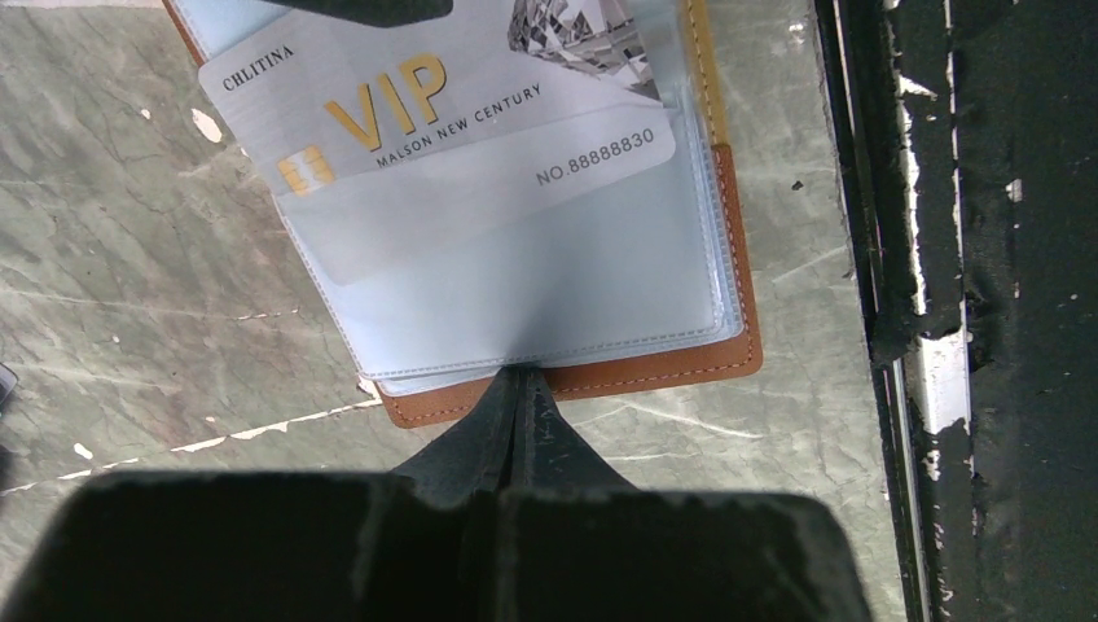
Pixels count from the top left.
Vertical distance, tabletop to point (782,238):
0.000 metres
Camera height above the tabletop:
0.124 metres
